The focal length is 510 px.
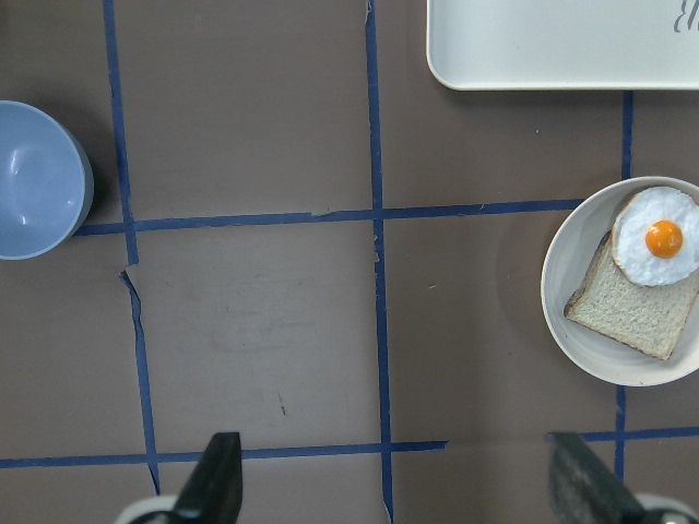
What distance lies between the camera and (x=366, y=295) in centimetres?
50.7

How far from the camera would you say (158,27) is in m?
0.453

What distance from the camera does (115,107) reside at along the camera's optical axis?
0.467 m

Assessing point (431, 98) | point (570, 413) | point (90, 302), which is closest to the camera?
point (431, 98)

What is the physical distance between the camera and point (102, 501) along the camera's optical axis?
1.804ft

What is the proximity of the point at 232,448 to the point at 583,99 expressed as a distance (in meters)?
0.459

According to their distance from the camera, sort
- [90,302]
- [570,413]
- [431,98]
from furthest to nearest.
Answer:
[570,413], [90,302], [431,98]

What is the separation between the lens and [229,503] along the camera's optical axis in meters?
0.127

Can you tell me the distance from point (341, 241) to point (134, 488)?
0.350 metres

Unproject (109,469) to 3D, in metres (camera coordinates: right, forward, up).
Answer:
(-0.265, 0.542, -0.223)

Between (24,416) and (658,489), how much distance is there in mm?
681

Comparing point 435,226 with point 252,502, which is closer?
point 435,226

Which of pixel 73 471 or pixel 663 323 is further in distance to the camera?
pixel 73 471

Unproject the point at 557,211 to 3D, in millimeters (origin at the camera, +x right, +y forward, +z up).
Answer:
(192, 492, 48)

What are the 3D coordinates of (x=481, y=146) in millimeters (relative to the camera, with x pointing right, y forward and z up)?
(115, 478, 107)

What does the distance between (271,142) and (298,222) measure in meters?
0.078

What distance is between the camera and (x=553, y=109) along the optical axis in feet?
1.548

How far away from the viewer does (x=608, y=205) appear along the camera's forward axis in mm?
484

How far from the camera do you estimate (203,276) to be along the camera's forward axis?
0.501 meters

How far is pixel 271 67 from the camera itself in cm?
46.0

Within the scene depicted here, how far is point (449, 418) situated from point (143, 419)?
319mm

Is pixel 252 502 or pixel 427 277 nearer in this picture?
pixel 427 277

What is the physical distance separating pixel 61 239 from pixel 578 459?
454 millimetres
